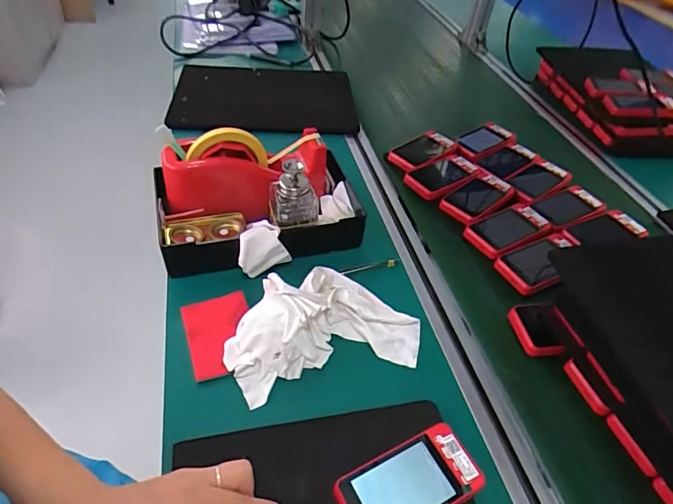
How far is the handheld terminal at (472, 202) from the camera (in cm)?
70.5
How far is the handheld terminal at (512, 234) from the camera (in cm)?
64.9
